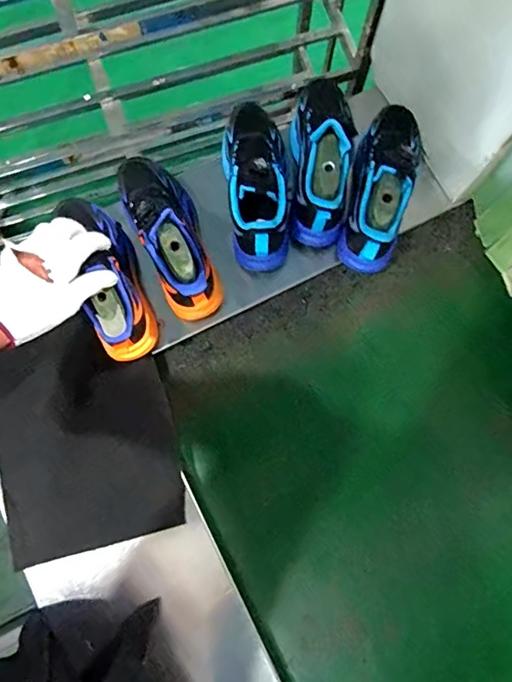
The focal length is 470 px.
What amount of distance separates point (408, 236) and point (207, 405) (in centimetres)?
39.9

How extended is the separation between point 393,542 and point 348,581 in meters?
0.084

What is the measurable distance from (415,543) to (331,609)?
147mm

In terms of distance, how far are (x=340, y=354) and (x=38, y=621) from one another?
528 millimetres

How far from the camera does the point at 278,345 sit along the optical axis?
0.698m

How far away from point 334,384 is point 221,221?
0.998ft

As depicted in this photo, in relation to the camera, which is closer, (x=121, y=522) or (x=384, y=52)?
(x=121, y=522)

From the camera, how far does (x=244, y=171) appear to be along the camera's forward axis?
0.607 m

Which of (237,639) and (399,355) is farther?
(237,639)

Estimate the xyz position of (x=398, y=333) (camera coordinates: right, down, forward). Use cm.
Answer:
(21.5, -1.2, 70.3)

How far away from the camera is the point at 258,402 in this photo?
26.95 inches

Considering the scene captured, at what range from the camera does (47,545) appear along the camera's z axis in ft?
1.990

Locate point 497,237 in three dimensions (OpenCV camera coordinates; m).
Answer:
(0.343, -0.147, 0.663)

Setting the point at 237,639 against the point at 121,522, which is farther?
the point at 237,639

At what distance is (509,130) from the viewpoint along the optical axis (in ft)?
1.803

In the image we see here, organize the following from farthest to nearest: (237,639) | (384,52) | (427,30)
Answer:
1. (237,639)
2. (384,52)
3. (427,30)

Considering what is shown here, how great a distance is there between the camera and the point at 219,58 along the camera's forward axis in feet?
3.383

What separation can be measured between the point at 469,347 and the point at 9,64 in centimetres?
76.4

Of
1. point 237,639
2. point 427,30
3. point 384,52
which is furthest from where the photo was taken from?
point 237,639

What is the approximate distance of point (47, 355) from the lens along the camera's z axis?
66.0 centimetres

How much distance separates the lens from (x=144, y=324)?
0.626 m

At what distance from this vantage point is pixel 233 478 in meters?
0.658

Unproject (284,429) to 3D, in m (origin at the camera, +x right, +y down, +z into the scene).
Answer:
(0.042, 0.128, 0.679)
